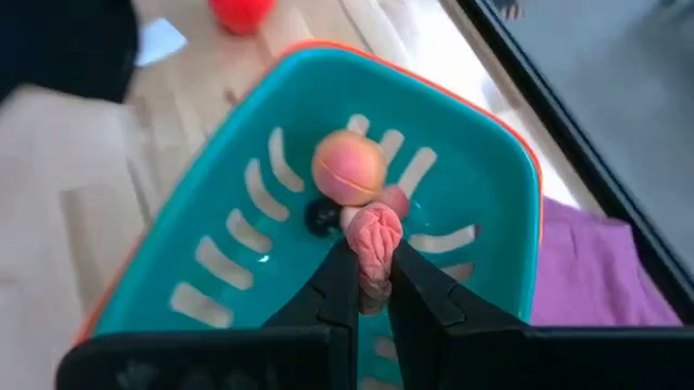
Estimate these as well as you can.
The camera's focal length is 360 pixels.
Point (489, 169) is 0.079m above the tabletop.
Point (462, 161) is 0.069m above the tabletop.
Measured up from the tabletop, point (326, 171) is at 0.040m.
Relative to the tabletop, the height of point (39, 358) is 0.000m.
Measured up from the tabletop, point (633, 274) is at 0.029m.
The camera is 0.246m above the tabletop.
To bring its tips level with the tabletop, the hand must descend 0.143m.
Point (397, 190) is 0.025m above the tabletop.
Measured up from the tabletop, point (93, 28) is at 0.017m.
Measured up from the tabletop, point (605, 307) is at 0.028m.
